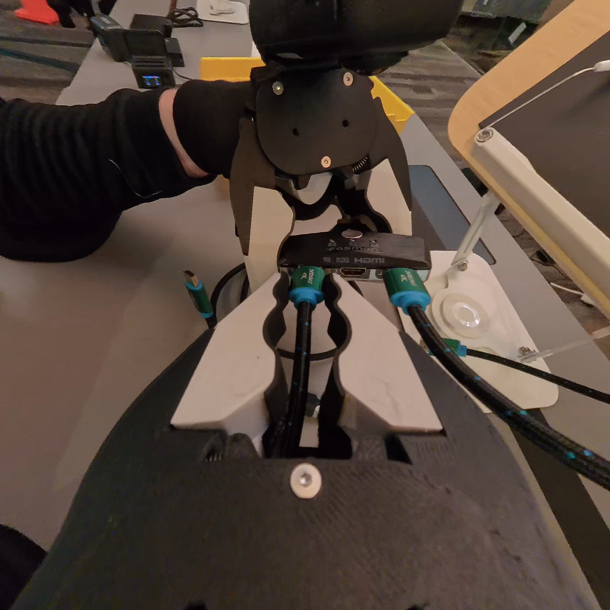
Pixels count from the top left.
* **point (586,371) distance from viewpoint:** 31.7 centimetres.
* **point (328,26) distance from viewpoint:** 7.5 centimetres.
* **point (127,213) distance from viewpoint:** 36.2 centimetres.
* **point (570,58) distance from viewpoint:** 20.6 centimetres.
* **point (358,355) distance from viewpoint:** 8.4 centimetres.
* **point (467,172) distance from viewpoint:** 157.7 centimetres.
